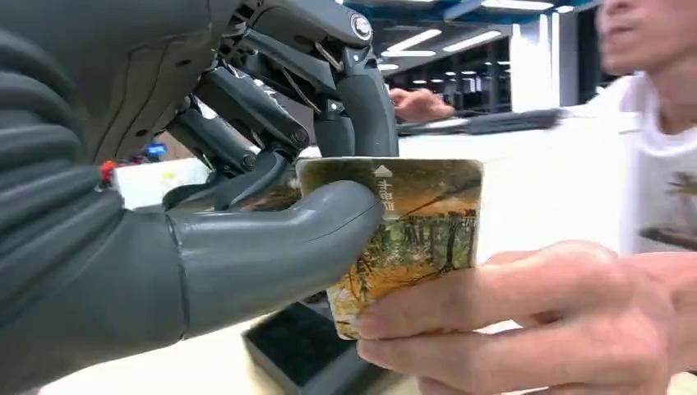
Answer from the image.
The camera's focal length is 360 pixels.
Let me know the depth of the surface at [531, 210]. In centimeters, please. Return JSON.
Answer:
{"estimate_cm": 29.2}
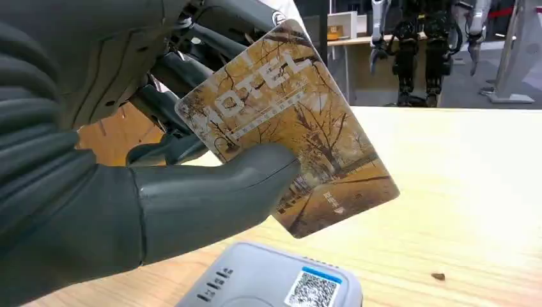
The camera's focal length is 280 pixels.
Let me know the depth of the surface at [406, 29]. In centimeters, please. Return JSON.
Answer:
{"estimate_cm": 196.9}
